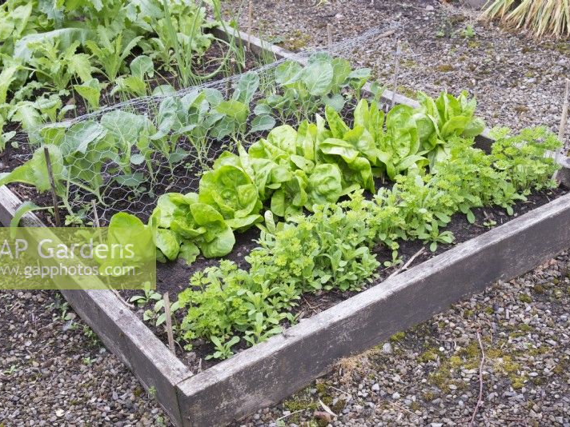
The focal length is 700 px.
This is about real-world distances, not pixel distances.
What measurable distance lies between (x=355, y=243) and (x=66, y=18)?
274cm

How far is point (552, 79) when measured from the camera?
4621 millimetres

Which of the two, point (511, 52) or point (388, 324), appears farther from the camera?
point (511, 52)

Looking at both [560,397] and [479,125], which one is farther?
[479,125]

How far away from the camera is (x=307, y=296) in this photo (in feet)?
9.09

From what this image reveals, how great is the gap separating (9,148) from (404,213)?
2.21 m

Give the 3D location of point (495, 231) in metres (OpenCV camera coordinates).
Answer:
(0.88, 0.08, 2.94)

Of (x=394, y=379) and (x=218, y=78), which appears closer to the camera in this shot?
(x=394, y=379)

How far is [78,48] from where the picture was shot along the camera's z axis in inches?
178

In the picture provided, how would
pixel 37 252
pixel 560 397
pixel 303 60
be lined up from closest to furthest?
pixel 560 397 → pixel 37 252 → pixel 303 60

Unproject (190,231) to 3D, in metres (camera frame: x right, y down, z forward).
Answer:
(-0.39, 0.07, 2.89)

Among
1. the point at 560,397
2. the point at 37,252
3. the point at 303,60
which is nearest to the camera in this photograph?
the point at 560,397

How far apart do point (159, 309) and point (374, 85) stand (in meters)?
1.86

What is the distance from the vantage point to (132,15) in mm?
4398

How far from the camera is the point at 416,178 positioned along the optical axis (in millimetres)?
3104

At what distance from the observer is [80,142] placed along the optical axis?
3.11 meters

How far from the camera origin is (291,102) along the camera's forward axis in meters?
3.75

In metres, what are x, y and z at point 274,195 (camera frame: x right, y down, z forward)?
(-0.04, -0.08, 3.12)

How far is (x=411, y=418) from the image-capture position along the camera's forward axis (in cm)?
248

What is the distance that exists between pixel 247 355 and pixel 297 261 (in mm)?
443

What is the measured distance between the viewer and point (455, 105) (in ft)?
11.4

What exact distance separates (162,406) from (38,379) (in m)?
0.57

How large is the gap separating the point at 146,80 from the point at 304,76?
1.22 meters
